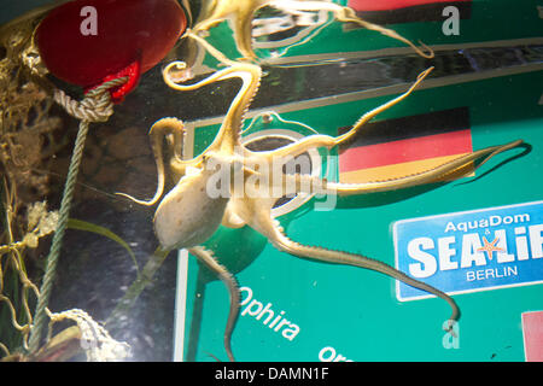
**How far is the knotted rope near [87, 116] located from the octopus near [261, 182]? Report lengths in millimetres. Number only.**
266

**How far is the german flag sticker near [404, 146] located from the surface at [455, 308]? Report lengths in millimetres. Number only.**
216

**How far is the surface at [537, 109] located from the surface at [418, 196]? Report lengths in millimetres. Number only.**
177

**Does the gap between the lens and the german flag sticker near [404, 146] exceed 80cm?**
yep

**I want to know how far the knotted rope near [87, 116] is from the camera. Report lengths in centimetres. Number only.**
138

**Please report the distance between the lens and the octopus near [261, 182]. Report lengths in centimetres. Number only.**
129

